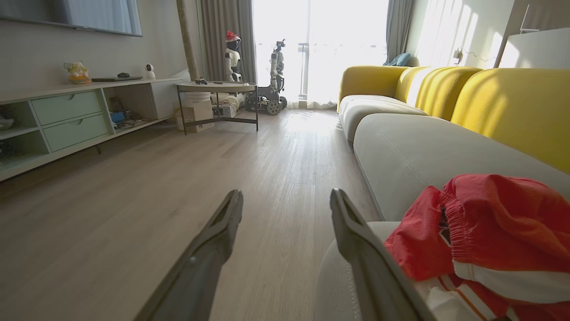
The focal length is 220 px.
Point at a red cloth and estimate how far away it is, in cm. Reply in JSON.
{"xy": [501, 215], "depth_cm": 19.0}
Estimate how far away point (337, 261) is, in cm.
40.2
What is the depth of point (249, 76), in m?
3.689
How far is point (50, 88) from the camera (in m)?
1.450
